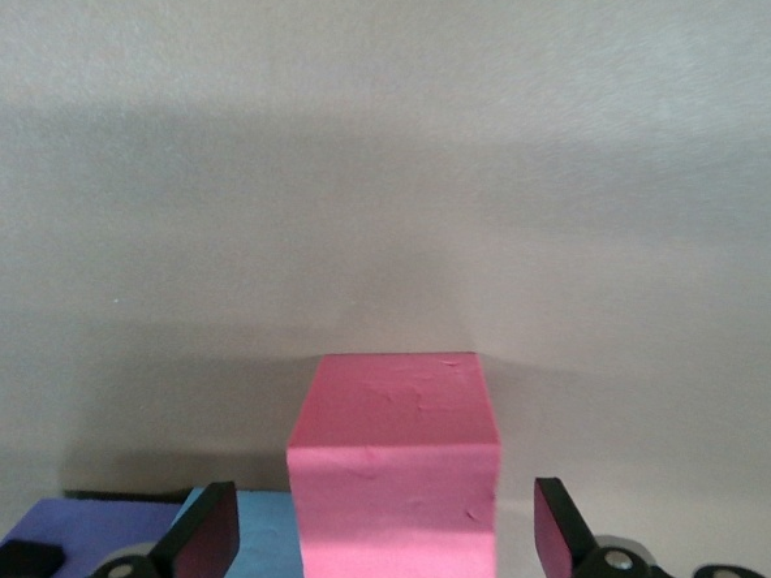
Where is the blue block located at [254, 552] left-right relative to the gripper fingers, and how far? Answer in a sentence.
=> The left/right displacement of the blue block located at [254, 552] relative to the tool tip is 1.9 inches to the left.
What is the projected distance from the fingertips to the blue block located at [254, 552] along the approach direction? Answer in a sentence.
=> In the gripper's forward direction, the gap from the tips to the blue block located at [254, 552] measures 0.6 inches.
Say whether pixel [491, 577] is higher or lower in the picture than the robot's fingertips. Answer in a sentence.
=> Pixel [491, 577] is lower in the picture.
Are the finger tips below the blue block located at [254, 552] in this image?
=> No.
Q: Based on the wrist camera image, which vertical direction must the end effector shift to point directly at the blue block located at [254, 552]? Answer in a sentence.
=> In my own camera frame, to point at the blue block located at [254, 552] I have to go down.
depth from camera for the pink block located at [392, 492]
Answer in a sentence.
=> The range from the camera to the pink block located at [392, 492] is 5.4 inches.
